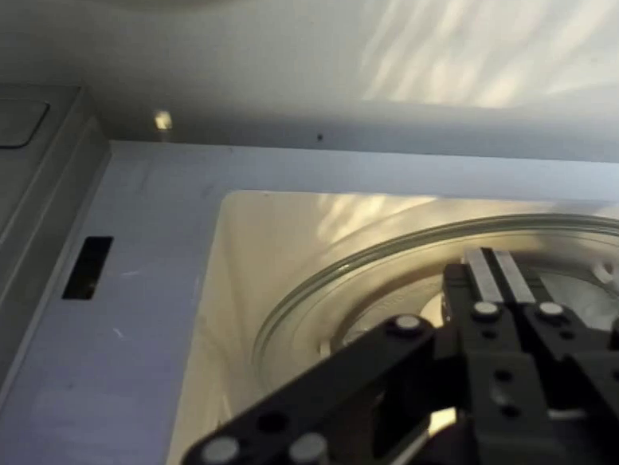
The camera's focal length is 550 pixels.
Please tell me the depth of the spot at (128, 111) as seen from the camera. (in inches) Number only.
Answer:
10.1
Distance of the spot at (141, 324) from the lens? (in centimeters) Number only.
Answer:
19.0
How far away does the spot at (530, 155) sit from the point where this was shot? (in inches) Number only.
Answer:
10.3
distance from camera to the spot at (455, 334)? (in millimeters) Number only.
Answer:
119
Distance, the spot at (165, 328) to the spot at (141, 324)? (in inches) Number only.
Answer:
0.3
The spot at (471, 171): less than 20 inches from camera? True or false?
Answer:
true
